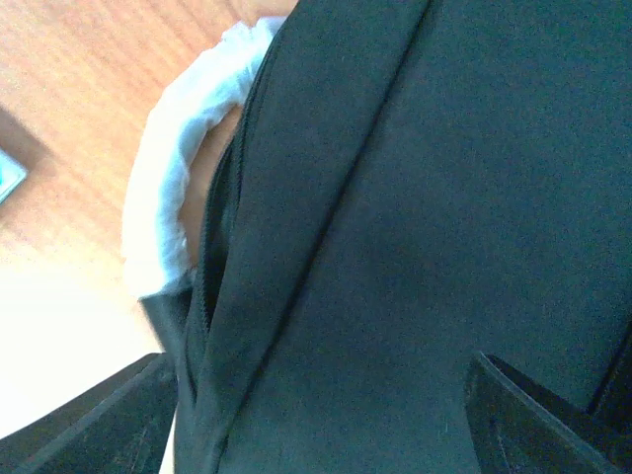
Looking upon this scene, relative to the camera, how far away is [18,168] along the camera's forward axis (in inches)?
5.06

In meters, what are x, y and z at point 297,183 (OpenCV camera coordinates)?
(-0.006, -0.017, 0.123)

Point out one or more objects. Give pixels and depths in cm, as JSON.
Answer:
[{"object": "handle", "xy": [163, 197], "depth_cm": 12.7}, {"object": "black bag", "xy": [425, 197], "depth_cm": 13.6}]

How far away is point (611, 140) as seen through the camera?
0.141 meters

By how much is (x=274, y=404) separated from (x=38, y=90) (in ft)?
0.443

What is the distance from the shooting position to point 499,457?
0.259ft

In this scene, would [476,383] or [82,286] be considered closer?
[476,383]

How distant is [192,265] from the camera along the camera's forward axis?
0.136 m

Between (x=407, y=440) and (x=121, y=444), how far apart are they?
102mm

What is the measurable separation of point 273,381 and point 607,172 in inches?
5.67

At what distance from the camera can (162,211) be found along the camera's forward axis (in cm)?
12.7

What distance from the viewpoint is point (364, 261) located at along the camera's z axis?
0.135 meters

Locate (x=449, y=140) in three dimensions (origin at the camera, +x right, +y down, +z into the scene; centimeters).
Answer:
(4.7, -3.4, 13.6)

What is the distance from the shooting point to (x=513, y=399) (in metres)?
0.071

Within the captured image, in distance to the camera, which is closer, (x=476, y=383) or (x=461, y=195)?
(x=476, y=383)

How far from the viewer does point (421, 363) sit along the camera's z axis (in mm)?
138

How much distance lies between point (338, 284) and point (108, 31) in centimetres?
11.9
